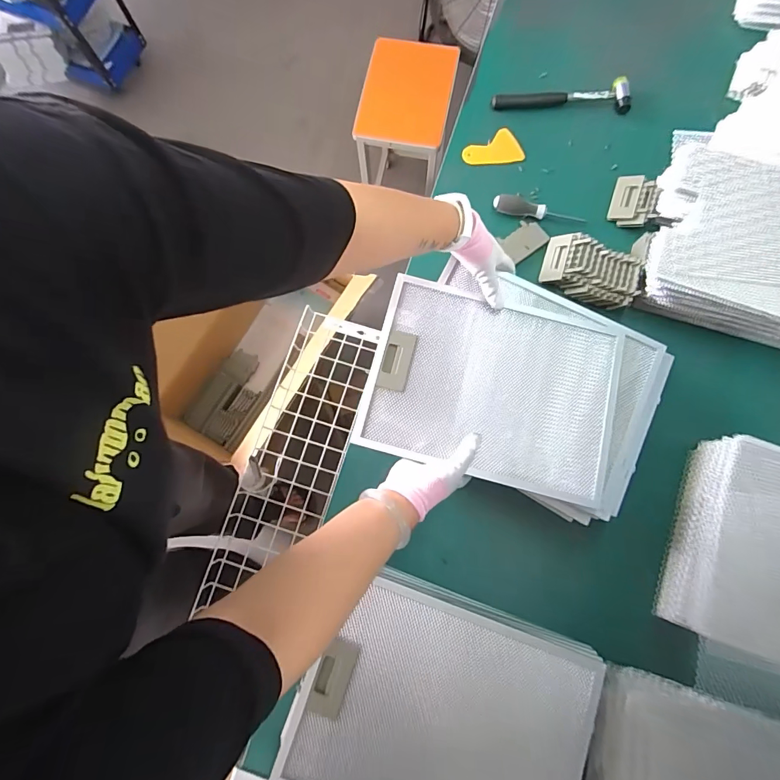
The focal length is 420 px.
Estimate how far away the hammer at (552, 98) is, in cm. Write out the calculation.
Opposite edges: (492, 97), (631, 97)
Real size parallel to the image plane ~ 25.1 cm
Apparent size = 631 - 492 = 139 px
Distance = focal length * real size / apparent size = 420 * 25.1 / 139 = 75.8 cm
